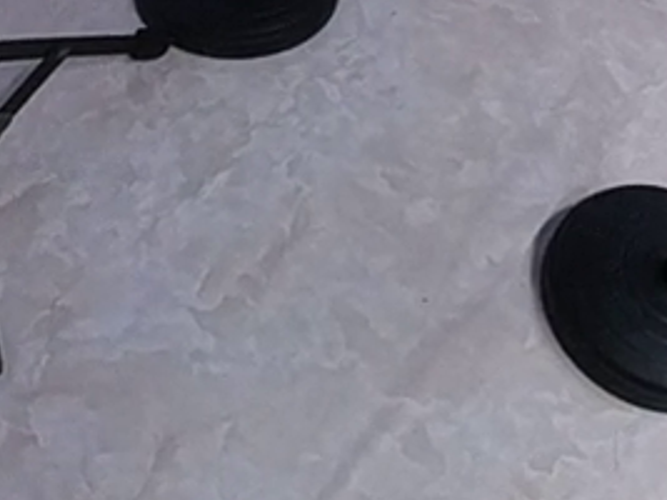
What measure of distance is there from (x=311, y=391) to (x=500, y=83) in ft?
0.650

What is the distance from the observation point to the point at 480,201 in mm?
401

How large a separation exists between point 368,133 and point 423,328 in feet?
0.347

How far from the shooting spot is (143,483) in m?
0.317

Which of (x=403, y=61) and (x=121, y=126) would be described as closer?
(x=121, y=126)

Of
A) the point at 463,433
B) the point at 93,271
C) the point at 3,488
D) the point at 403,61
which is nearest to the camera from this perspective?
the point at 3,488

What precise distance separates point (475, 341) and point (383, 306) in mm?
41

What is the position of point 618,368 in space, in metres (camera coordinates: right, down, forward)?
(0.117, 0.048, 0.347)

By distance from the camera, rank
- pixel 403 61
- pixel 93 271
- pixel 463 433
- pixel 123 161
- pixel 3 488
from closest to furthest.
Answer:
pixel 3 488, pixel 463 433, pixel 93 271, pixel 123 161, pixel 403 61

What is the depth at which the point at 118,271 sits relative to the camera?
364 mm

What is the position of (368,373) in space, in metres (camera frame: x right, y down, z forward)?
(0.014, 0.049, 0.349)

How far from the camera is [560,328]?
360 mm

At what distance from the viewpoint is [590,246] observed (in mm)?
373

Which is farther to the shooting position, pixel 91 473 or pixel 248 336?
pixel 248 336

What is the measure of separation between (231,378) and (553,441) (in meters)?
0.131

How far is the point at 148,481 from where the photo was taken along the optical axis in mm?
317

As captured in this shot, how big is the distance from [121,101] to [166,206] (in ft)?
0.221

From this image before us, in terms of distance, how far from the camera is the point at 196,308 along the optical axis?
359 mm

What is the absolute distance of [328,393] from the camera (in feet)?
1.126

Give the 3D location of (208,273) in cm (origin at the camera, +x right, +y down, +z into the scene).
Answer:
(-5.2, 1.0, 36.8)

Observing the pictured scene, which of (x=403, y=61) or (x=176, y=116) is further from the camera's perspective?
(x=403, y=61)

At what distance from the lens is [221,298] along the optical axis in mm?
362

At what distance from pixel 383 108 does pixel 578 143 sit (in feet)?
0.323
